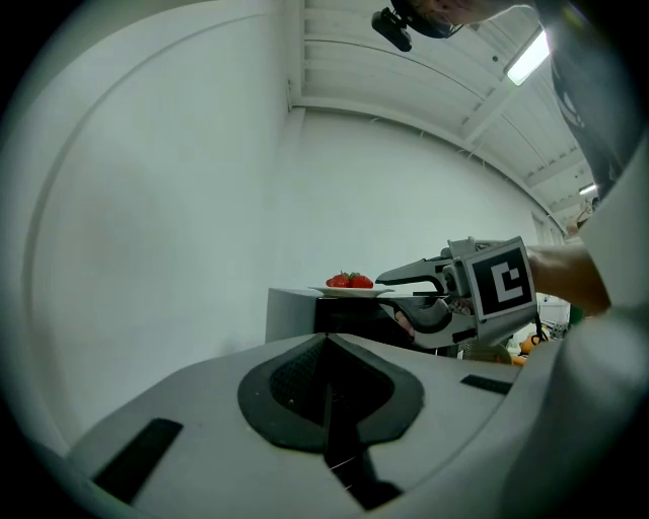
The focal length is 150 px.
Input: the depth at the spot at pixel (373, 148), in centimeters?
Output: 115.5
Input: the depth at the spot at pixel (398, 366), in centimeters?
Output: 6.1
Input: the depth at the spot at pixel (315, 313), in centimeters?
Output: 16.2
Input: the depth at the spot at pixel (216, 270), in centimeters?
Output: 50.6
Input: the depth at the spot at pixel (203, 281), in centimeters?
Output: 43.3
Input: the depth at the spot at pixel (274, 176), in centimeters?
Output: 100.3
